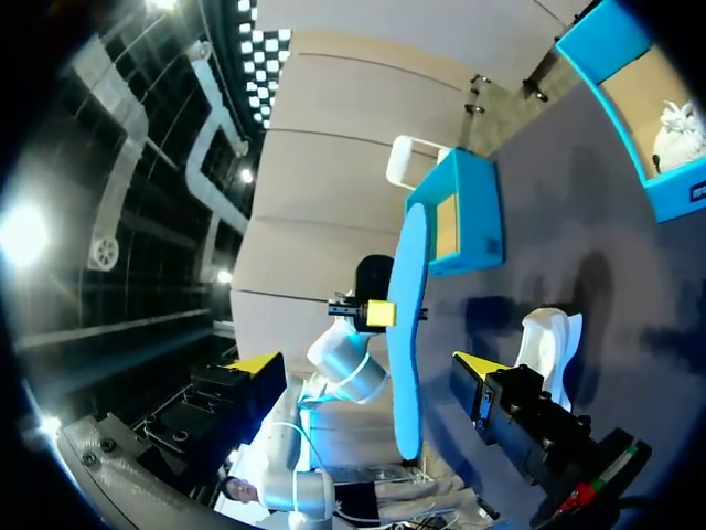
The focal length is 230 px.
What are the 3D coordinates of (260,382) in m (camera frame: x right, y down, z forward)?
(-0.046, 0.047, 0.083)

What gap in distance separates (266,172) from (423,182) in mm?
1599

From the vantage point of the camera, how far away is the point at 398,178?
1.832 meters

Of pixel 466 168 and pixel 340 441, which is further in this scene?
pixel 340 441

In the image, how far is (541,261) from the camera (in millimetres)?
392

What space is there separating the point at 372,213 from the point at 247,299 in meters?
1.281

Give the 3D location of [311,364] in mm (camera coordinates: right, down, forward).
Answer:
(-518, 844, 1944)

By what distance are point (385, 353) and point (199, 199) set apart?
15.929 feet

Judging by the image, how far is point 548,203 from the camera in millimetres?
370

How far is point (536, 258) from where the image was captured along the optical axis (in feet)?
1.331

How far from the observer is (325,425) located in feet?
6.025

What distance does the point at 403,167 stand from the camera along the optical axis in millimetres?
1782

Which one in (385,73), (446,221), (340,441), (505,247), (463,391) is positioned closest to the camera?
(463,391)

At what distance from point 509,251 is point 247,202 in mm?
5980

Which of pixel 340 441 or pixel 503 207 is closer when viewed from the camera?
pixel 503 207

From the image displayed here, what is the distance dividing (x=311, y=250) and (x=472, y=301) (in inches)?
58.45

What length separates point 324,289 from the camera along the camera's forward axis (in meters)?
1.768

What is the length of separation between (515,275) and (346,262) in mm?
1528

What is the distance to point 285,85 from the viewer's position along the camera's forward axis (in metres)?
1.482

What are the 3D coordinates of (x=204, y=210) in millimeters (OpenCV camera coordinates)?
(-3704, -1381, 4160)

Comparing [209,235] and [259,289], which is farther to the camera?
[209,235]

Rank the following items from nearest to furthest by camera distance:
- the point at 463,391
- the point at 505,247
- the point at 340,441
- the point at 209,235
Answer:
the point at 463,391 < the point at 505,247 < the point at 340,441 < the point at 209,235

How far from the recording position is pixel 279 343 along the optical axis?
5.906 ft
